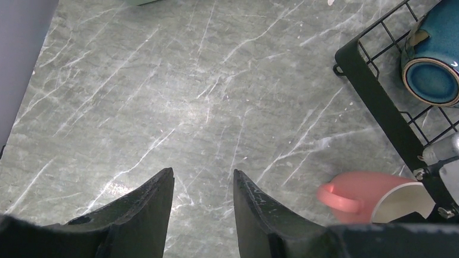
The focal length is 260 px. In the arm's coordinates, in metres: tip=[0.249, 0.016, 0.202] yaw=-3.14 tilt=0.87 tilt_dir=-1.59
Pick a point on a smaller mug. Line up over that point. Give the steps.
Smaller mug: pixel (434, 53)
Spot straight below the gripper: (204, 155)
Gap right in the image ≈ 0.219 m
Gap up in the image ≈ 0.107 m
Image right, in the arm's axes = (cos(yaw), sin(yaw)) = (cos(-3.14), sin(-3.14)) = (-1.000, -0.002)
Image up, in the arm's axes = (-sin(yaw), cos(yaw)) = (0.002, -1.000)
Move = gap right × image right + gap up × image up = 0.219 × (-1.000, -0.002) + 0.107 × (0.002, -1.000) = (-0.219, -0.107) m
New position = tip + move = (0.249, 0.016) + (-0.219, -0.107) = (0.030, -0.091) m
Length of the move = √((-0.219)² + (-0.107)²) = 0.244 m
Lined up before the move (within 0.02 m)? 0.244 ≥ 0.02, so no
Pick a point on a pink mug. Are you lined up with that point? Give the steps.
Pink mug: pixel (356, 193)
Spot straight below the gripper: (204, 155)
Gap right in the image ≈ 0.157 m
Gap up in the image ≈ -0.032 m
Image right, in the arm's axes = (cos(yaw), sin(yaw)) = (cos(-3.14), sin(-3.14)) = (-1.000, -0.002)
Image up, in the arm's axes = (-sin(yaw), cos(yaw)) = (0.002, -1.000)
Move = gap right × image right + gap up × image up = 0.157 × (-1.000, -0.002) + (-0.032) × (0.002, -1.000) = (-0.157, 0.032) m
New position = tip + move = (0.249, 0.016) + (-0.157, 0.032) = (0.092, 0.048) m
Length of the move = √((-0.157)² + 0.032²) = 0.160 m
Lined up (within 0.02 m)? 0.160 ≥ 0.02, so no
